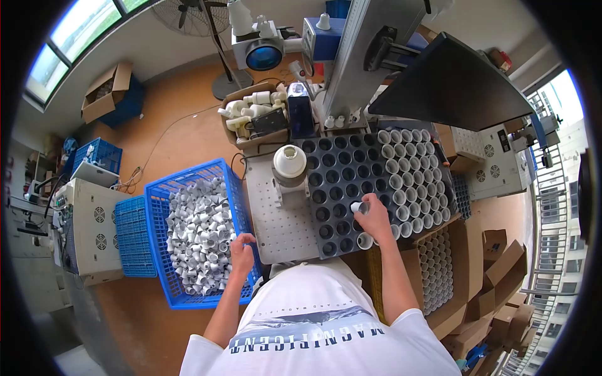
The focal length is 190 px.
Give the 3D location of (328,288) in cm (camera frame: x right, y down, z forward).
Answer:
(5.2, 17.2, 33.0)

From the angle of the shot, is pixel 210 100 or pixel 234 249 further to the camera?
pixel 210 100

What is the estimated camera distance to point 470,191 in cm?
143.4

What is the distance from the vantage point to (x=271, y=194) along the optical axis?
62.5 cm

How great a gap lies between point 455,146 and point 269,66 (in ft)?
5.328

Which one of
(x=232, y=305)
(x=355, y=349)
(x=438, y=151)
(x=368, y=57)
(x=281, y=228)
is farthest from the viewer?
(x=438, y=151)

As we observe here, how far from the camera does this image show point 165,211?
120.4 cm

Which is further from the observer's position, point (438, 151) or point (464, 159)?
point (464, 159)

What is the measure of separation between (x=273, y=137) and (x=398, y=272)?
529 mm

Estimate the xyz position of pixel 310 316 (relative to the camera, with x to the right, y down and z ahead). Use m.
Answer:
(0.015, 0.188, 0.259)

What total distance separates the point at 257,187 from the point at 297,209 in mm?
149

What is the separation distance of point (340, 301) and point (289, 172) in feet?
0.835

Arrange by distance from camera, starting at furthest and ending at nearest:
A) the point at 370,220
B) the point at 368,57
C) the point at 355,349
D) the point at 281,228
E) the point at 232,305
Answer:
the point at 281,228, the point at 370,220, the point at 232,305, the point at 368,57, the point at 355,349

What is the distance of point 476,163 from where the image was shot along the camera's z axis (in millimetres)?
1283

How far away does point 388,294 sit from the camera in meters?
0.390

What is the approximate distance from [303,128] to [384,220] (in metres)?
0.568

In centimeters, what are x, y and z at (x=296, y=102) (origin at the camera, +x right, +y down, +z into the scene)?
(-1.6, -41.3, 77.5)

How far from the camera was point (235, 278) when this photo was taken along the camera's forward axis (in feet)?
1.370

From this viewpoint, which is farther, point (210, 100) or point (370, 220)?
point (210, 100)

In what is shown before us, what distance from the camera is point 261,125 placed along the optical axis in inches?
21.73

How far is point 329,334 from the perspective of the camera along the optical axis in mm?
221

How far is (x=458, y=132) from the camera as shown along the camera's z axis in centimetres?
118.0

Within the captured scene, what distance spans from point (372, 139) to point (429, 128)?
0.395 metres
